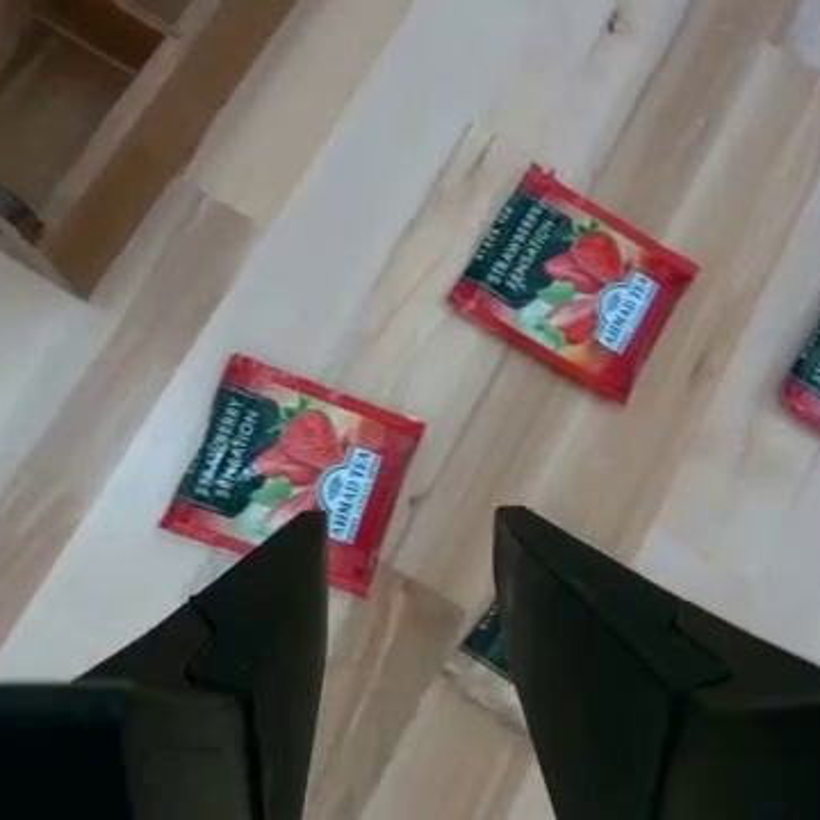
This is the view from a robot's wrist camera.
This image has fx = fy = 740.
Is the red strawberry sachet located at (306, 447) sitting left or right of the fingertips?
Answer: left
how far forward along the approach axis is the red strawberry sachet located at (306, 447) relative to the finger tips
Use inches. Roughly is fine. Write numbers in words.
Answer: six inches
